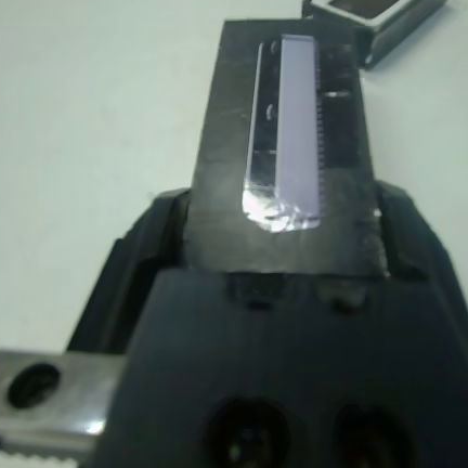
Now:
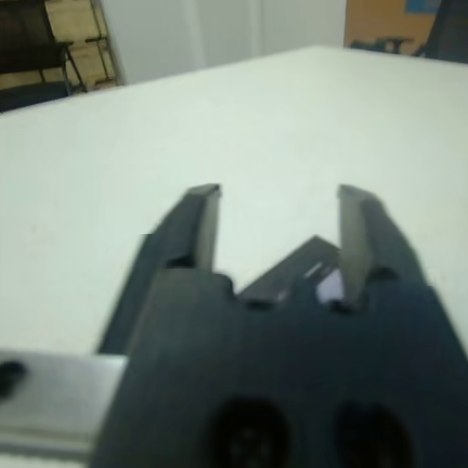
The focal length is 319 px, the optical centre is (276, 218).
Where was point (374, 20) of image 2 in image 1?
out of view
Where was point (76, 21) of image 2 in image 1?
out of view
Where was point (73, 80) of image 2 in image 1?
out of view
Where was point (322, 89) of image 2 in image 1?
out of view
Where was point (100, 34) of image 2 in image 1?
out of view
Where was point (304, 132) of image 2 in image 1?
out of view
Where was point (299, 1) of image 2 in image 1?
out of view
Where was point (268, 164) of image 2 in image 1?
out of view
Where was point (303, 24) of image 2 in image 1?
out of view
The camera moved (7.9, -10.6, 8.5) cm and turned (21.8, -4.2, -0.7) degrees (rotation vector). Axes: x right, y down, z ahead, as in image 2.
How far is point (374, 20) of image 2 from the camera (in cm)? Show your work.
In image 1: out of view, so can't triangulate
Depth: about 187.3 cm
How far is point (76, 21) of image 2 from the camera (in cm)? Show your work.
In image 1: out of view, so can't triangulate
Depth: about 206.1 cm
